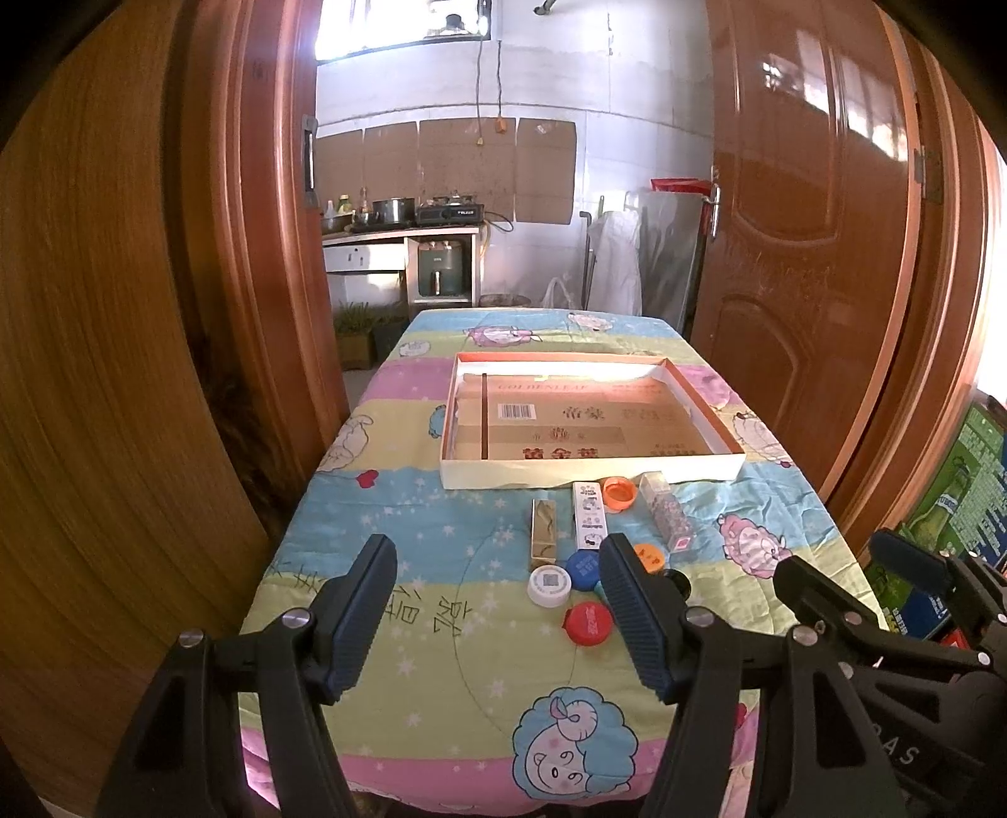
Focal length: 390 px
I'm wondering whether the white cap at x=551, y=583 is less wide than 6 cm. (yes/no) Yes
